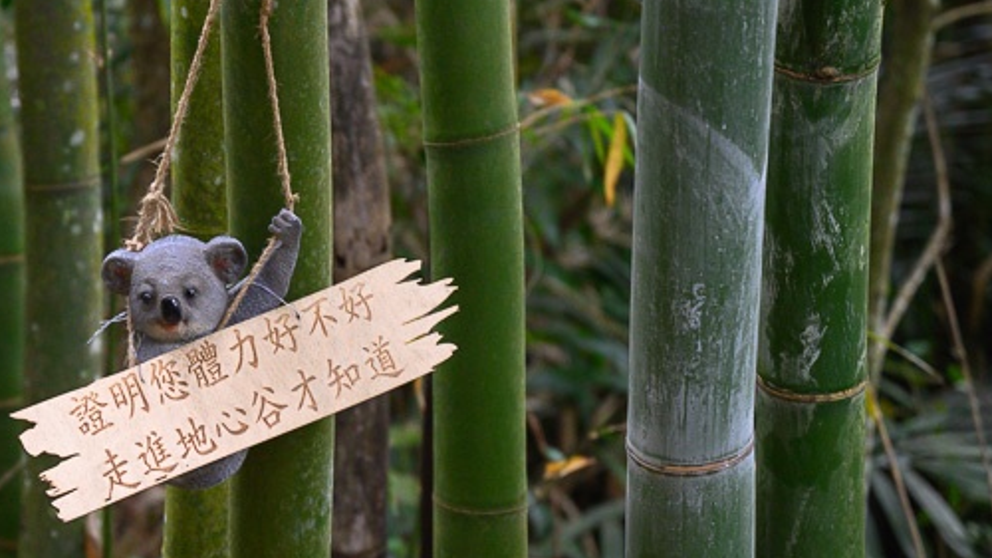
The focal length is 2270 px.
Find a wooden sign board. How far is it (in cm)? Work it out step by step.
Position in the image: (237, 388)
Opposite edges: (46, 471), (451, 288)
Apparent span = sqrt((451 - 46)**2 + (471 - 288)**2) = 444 px
Actual span ~ 32.6 cm
Distance = focal length * actual span / apparent span = 2270 * 32.6 / 444 = 166.7 cm
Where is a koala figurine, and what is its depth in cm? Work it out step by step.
Position in the image: (199, 300)
Opposite edges: (173, 481), (221, 237)
Apparent span = sqrt((221 - 173)**2 + (481 - 237)**2) = 249 px
Actual span ~ 18.2 cm
Distance = focal length * actual span / apparent span = 2270 * 18.2 / 249 = 165.9 cm
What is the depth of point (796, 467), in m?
2.015
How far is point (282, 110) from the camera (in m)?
1.691
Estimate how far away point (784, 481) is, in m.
2.028
